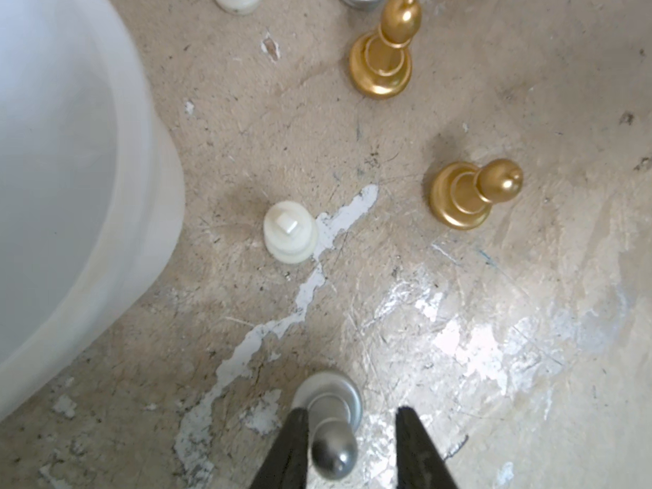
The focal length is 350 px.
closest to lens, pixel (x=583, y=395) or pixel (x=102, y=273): pixel (x=102, y=273)
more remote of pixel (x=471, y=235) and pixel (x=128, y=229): pixel (x=471, y=235)
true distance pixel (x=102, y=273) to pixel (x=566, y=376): 16.7 centimeters
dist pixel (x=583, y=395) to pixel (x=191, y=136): 18.6 centimeters
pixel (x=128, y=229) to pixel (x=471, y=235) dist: 12.1 centimeters
